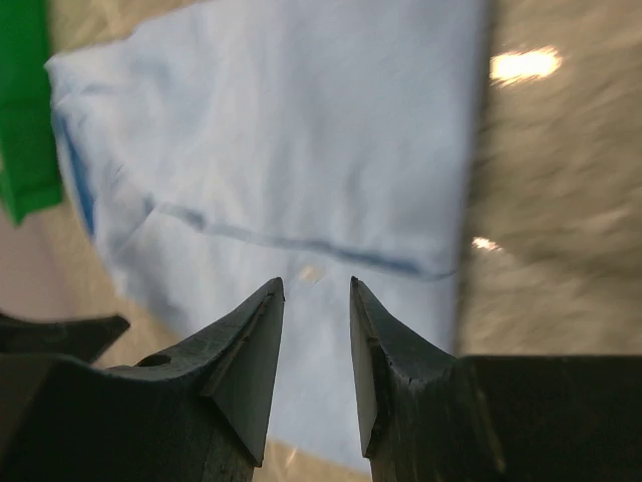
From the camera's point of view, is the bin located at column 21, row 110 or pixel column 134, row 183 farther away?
the bin located at column 21, row 110

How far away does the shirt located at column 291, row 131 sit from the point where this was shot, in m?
approx. 0.210 m

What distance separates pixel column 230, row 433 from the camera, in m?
approx. 0.079 m

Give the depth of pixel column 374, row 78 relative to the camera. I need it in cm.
approx. 17.1 cm

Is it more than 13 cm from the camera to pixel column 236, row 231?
yes

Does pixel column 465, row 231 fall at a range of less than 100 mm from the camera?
no

